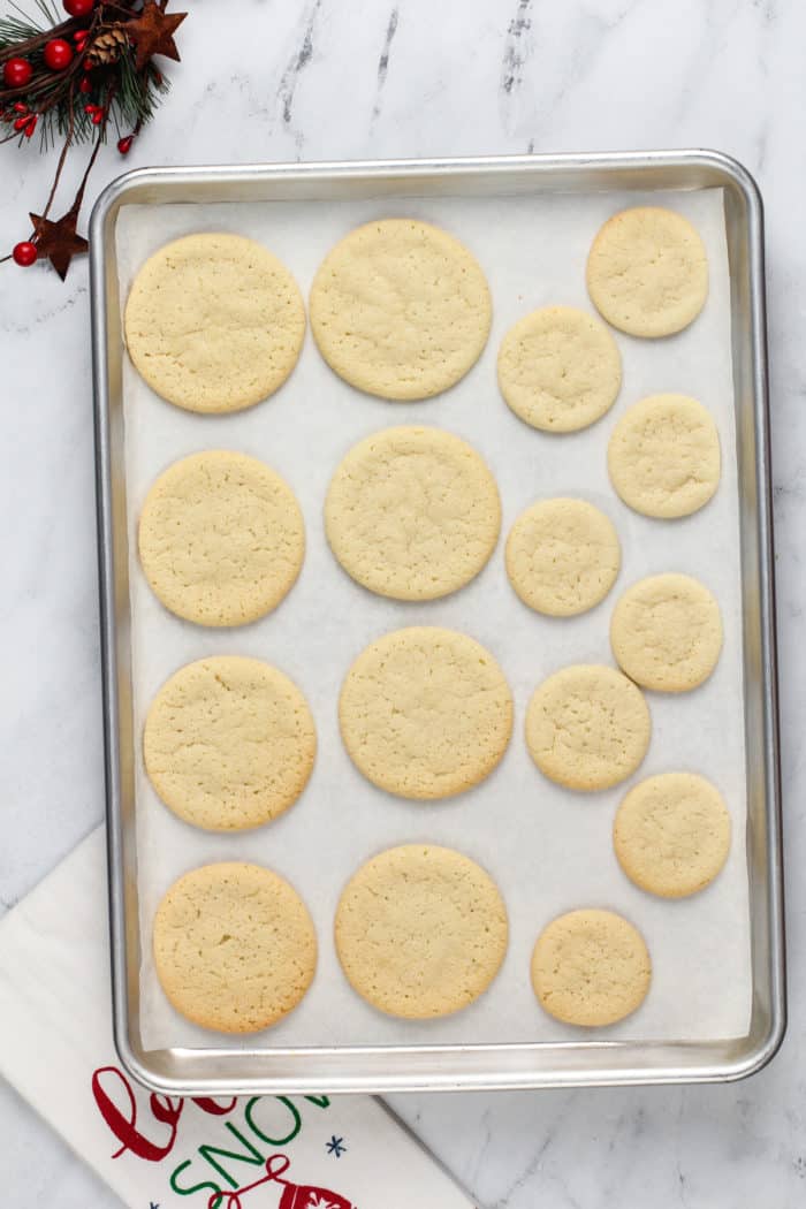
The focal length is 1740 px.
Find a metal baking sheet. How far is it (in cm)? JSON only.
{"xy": [752, 617], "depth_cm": 85.5}
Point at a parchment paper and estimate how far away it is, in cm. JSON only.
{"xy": [529, 644], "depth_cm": 86.4}
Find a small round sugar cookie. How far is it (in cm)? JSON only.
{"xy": [213, 322], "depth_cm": 86.3}
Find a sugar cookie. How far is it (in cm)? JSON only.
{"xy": [400, 309], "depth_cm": 86.3}
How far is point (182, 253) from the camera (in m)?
0.86
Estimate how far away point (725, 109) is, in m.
0.89
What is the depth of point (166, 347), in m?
0.86
